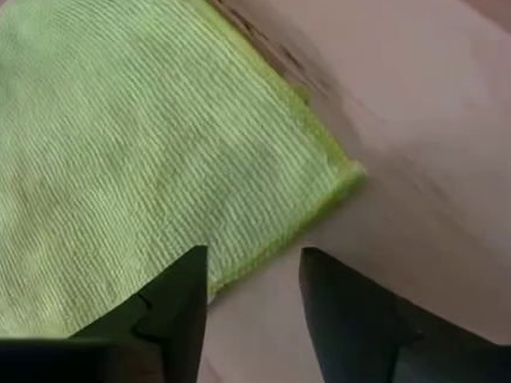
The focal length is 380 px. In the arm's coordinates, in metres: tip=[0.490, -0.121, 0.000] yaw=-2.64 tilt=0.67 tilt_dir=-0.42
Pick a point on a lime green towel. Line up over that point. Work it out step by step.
Lime green towel: at (122, 144)
Where the gripper would land: (269, 266)
Gap right in the image ≈ -0.056 m
Gap up in the image ≈ 0.044 m
Image right, in the arm's axes = (cos(yaw), sin(yaw)) = (cos(-2.64), sin(-2.64)) = (-0.877, -0.481)
Image up, in the arm's axes = (-sin(yaw), cos(yaw)) = (0.481, -0.877)
Move = gap right * image right + gap up * image up = -0.056 * (-0.877, -0.481) + 0.044 * (0.481, -0.877) = (0.070, -0.012) m
New position = tip + move = (0.490, -0.121) + (0.070, -0.012) = (0.560, -0.133) m
Length of the move = sqrt(0.070^2 + (-0.012)^2) = 0.071 m
Lined up before the move (within 0.02 m)? 0.071 >= 0.02, so no
